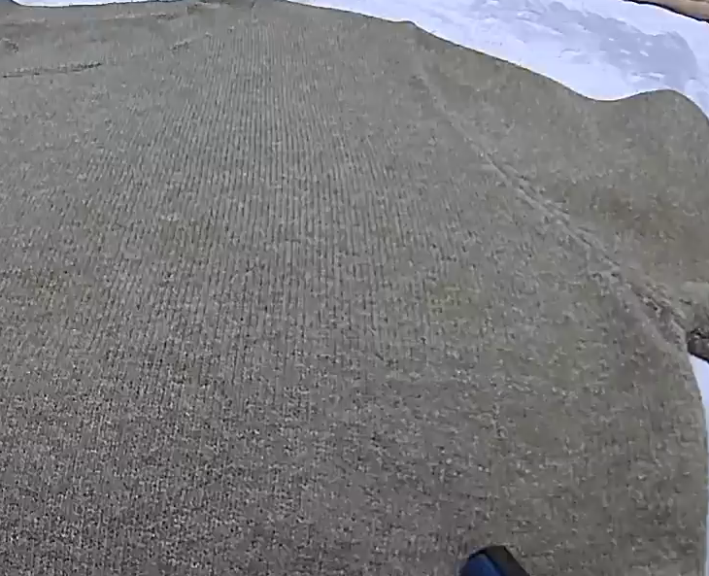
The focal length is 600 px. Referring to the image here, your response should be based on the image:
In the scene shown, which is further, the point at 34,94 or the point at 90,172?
the point at 34,94

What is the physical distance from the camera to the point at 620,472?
0.112 meters

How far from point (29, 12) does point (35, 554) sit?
298 mm

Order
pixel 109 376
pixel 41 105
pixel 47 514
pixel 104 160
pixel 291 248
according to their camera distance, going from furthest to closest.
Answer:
pixel 41 105
pixel 104 160
pixel 291 248
pixel 109 376
pixel 47 514

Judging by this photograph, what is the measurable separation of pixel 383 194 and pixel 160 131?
0.249 feet

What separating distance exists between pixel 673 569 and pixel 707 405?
0.196 feet

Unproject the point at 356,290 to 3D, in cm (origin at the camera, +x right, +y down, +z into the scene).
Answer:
(0.1, 0.1, 13.8)

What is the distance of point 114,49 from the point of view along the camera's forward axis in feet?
0.772

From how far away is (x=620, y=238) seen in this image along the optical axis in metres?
0.175

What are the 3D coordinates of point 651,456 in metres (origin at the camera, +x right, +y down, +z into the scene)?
(0.066, 0.032, 0.115)

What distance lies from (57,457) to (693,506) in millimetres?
129

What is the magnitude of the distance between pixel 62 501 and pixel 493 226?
13.0 centimetres

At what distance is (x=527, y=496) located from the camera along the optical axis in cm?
10.7

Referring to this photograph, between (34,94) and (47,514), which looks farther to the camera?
(34,94)

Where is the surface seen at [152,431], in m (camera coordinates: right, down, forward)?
(-0.036, 0.026, 0.102)

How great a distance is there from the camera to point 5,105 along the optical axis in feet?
0.632

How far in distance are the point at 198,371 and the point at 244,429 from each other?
16 millimetres

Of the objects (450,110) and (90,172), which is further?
(450,110)

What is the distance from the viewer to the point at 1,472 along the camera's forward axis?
3.57 inches

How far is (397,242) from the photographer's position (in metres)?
0.154

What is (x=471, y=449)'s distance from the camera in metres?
0.113

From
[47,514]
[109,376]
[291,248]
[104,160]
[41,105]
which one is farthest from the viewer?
[41,105]

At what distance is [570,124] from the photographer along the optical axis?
0.747ft
